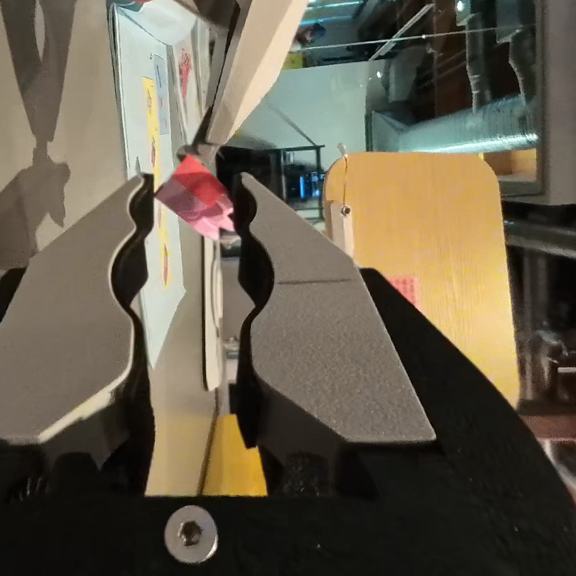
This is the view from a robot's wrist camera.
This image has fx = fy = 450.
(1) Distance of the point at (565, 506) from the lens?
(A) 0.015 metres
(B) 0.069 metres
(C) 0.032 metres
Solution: (B)
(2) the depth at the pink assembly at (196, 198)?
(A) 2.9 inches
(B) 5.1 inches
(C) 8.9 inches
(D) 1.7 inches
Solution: (B)
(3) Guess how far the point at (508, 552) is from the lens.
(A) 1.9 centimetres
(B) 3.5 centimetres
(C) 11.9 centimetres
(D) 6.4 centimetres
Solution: (D)
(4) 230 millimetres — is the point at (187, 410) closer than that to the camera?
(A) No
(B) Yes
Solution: (A)
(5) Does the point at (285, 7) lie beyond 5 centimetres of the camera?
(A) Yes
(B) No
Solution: (A)
